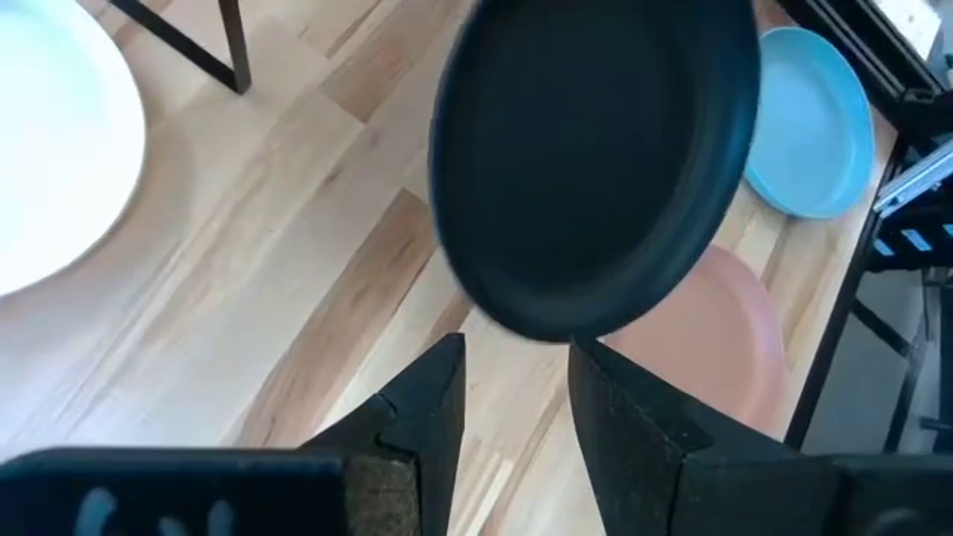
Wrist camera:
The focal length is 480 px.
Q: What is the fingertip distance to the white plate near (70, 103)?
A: It measures 31.3 cm.
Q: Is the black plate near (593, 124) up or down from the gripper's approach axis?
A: Go up.
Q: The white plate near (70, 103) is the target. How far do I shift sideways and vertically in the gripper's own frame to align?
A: Go 24.3 cm left and 5.3 cm up.
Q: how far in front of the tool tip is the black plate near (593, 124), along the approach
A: Estimated 15.0 cm.
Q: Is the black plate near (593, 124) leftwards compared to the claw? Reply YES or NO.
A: NO
